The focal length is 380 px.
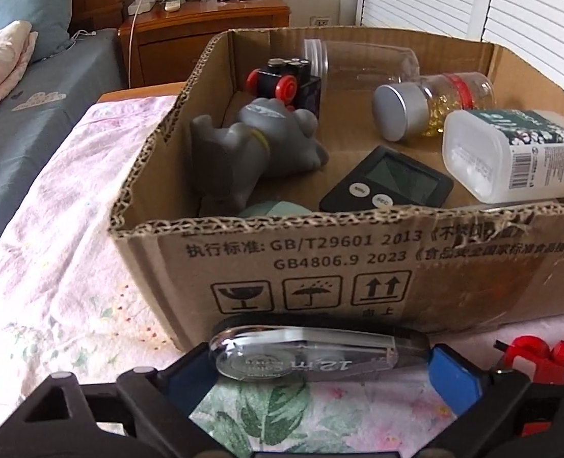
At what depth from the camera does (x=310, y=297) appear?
0.130 metres

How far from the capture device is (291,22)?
1.301 meters

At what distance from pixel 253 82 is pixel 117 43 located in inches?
37.09

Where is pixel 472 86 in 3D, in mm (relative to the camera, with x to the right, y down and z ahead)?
(131, -104, 233)

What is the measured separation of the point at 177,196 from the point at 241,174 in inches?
1.21

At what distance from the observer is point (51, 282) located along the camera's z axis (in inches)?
7.57

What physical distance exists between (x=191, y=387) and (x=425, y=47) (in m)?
0.315

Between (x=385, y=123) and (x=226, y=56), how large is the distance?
13.9 cm

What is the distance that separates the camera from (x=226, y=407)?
143 mm

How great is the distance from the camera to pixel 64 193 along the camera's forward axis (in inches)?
9.88

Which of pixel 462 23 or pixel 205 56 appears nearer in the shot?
pixel 205 56

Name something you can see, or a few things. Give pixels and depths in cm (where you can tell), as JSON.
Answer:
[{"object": "clear correction-tape dispenser", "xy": [308, 357]}, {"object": "grey toy animal", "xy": [252, 145], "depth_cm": 17.2}, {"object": "nightstand", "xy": [206, 29], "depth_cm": 91.4}, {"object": "white bottle", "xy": [522, 153], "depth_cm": 15.9}, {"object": "black timer", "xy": [387, 181], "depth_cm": 20.0}, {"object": "black toy train car", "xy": [285, 80], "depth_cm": 21.9}]

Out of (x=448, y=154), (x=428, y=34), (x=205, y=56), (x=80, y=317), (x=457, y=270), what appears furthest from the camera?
(x=428, y=34)

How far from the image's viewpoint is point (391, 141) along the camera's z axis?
0.249 meters

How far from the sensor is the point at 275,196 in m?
0.200

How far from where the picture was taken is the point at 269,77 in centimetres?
22.5

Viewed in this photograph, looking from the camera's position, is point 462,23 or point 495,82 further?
point 462,23

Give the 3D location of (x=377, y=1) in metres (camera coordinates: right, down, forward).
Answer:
(0.295, -0.775, 1.088)
